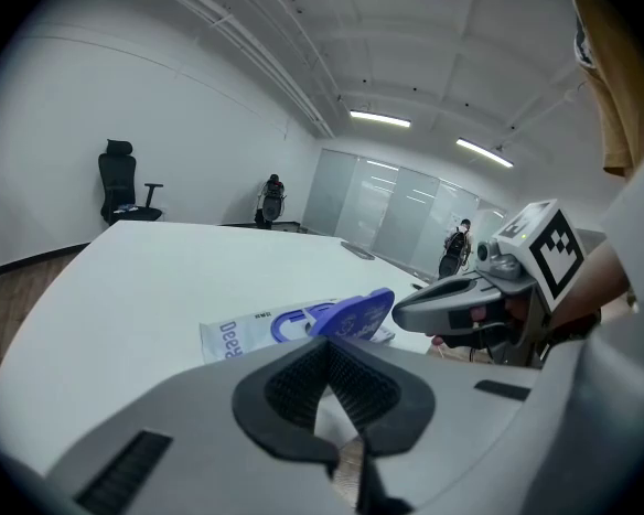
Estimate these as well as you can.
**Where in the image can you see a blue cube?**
not visible

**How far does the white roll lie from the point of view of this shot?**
white roll not visible

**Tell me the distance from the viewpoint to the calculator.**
not in view

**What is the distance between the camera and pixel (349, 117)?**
12.2 feet

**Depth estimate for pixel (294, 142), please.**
11.2 feet

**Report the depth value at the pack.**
0.5 feet

